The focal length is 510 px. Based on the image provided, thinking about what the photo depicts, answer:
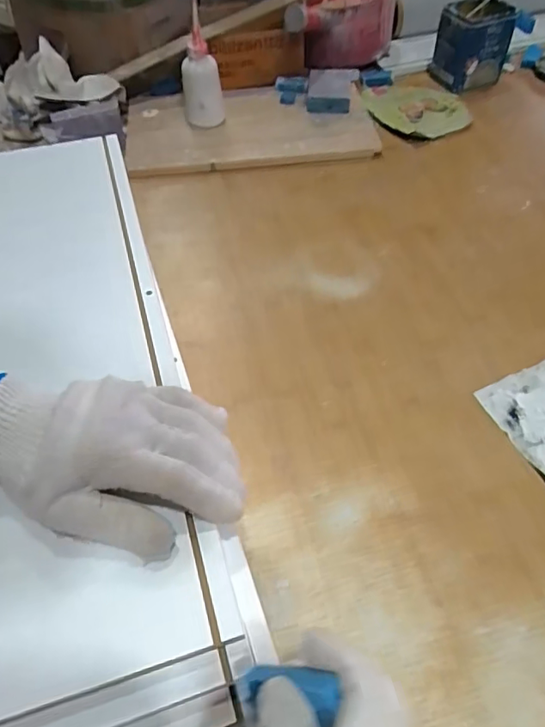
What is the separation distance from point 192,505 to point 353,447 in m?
0.235

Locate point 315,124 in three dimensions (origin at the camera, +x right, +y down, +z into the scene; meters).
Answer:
(0.069, -0.387, 0.835)

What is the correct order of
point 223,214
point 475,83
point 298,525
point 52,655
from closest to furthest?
point 52,655
point 298,525
point 223,214
point 475,83

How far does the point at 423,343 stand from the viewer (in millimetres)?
578

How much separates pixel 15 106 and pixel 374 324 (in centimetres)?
69.8

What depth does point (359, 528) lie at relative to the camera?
1.450ft

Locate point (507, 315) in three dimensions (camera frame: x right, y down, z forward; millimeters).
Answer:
(277, -56, 600)

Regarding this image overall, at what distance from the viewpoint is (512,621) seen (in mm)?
392

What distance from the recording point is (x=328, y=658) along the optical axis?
0.219m

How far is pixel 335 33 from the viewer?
2.933 feet

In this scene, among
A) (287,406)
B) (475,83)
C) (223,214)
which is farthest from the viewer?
(475,83)

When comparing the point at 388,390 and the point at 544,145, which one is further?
the point at 544,145

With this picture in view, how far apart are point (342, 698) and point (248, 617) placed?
11.7 cm

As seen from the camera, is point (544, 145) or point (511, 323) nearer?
point (511, 323)

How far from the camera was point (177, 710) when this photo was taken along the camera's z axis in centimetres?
26.9

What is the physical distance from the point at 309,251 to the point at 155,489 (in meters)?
0.450

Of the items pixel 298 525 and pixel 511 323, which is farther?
pixel 511 323

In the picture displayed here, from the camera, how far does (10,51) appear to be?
1.310 metres

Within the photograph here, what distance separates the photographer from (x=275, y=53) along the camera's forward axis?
2.936 ft

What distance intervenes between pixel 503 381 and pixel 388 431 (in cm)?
13.6

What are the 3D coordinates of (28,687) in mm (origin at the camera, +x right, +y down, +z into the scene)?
(-121, 162, 254)

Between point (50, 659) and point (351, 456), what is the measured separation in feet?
0.998

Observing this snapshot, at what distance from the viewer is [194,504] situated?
0.298 metres
